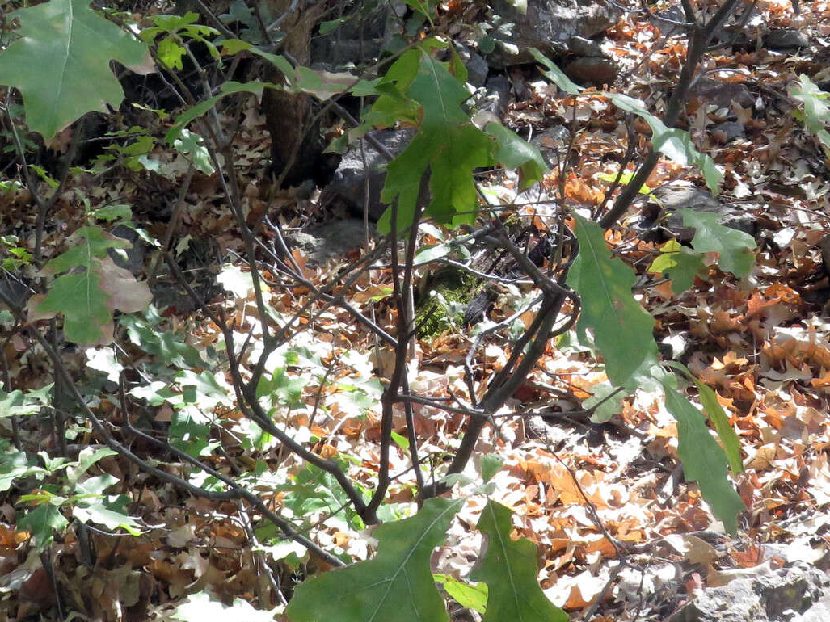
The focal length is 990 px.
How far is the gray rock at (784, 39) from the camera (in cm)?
606.2
